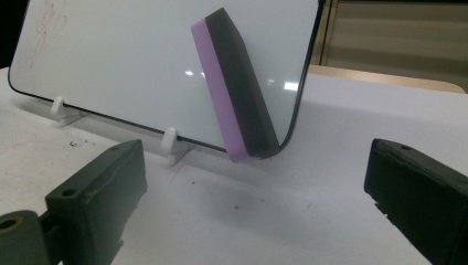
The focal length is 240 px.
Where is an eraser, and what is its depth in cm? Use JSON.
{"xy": [234, 83], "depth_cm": 15.5}
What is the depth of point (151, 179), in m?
0.216
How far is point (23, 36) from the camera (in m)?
0.331
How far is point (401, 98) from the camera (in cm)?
32.3
